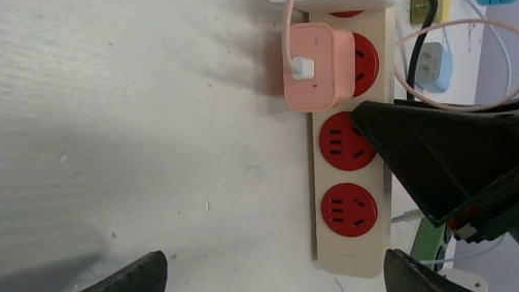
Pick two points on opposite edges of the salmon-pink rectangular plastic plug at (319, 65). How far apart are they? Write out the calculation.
Physical size: about 4.0 cm
Edges: (319, 23), (319, 110)
Apparent size = 110 - 23 = 87 px
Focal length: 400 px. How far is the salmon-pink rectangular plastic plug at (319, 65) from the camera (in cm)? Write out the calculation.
Depth = focal length * physical size / apparent size = 400 * 4.0 / 87 = 18.4 cm
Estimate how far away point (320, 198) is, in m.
0.260
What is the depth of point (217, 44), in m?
0.185
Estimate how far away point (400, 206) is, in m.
0.373
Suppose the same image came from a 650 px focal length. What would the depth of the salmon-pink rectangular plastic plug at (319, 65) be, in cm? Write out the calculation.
Depth = focal length * physical size / apparent size = 650 * 4.0 / 87 = 29.9 cm
